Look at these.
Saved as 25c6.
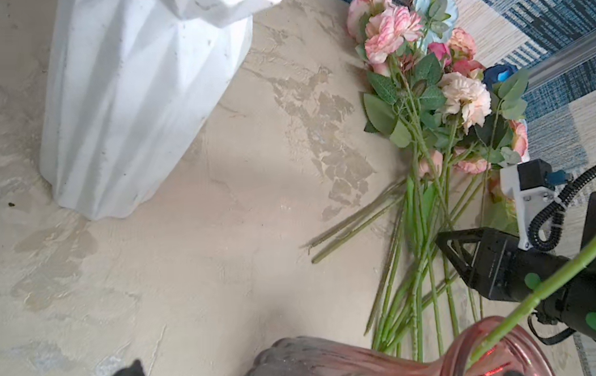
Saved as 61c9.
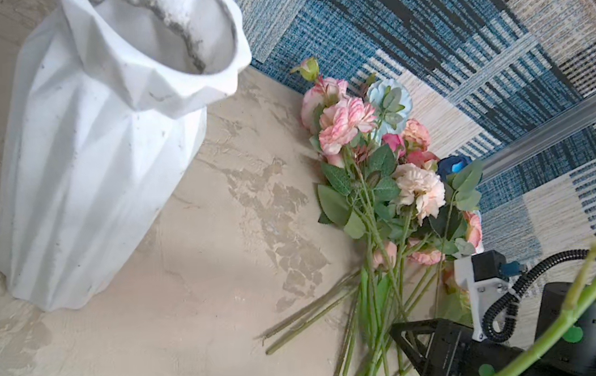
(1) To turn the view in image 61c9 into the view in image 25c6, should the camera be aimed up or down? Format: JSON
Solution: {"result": "down"}
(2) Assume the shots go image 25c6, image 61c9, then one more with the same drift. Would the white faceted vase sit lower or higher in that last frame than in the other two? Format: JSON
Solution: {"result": "lower"}
